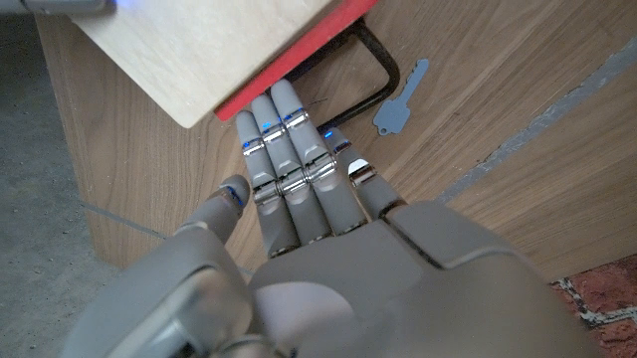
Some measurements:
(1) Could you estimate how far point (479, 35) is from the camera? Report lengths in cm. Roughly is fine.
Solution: 18 cm
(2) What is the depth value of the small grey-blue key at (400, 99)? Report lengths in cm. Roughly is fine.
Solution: 22 cm
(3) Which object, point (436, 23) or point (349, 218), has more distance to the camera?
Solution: point (436, 23)
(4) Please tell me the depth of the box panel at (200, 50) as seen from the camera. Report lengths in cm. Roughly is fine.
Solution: 12 cm
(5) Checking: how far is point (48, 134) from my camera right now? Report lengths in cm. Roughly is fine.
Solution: 64 cm
